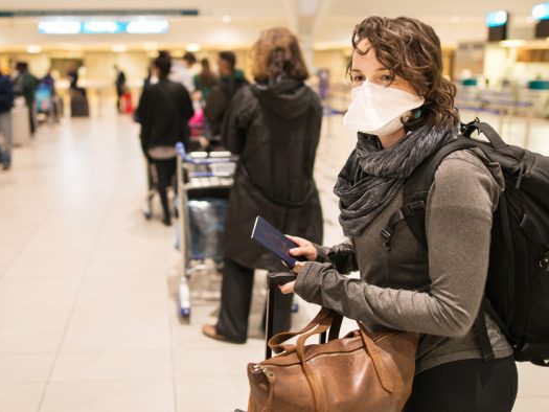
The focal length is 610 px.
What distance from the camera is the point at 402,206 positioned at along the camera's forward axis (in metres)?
1.32

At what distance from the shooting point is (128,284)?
4.64 m

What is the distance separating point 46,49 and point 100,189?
913 inches

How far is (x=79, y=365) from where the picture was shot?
3.35 metres

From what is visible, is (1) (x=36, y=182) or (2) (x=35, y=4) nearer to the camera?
(1) (x=36, y=182)

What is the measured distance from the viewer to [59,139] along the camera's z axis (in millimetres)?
14129

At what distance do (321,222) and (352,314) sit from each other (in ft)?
7.92

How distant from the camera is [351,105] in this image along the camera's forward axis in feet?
4.71

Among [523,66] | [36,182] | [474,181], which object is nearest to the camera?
[474,181]

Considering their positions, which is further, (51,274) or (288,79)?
(51,274)

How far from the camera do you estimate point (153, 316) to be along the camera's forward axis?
4070 mm

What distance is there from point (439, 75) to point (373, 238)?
38cm

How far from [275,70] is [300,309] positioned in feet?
5.72

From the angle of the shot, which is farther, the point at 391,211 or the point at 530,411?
the point at 530,411

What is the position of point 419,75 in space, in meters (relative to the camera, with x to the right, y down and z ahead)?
(0.31, -0.28, 1.32)

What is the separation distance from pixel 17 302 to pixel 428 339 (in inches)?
142

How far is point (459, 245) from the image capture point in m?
1.21

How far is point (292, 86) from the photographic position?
336 cm

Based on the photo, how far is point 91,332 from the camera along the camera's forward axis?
379 cm

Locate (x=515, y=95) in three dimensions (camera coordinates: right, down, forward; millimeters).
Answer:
(4143, -1902, 10692)

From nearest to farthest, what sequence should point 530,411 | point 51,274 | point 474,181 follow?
point 474,181 → point 530,411 → point 51,274

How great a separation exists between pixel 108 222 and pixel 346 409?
18.5ft

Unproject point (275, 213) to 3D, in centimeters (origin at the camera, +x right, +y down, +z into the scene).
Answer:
(1, 4, 349)
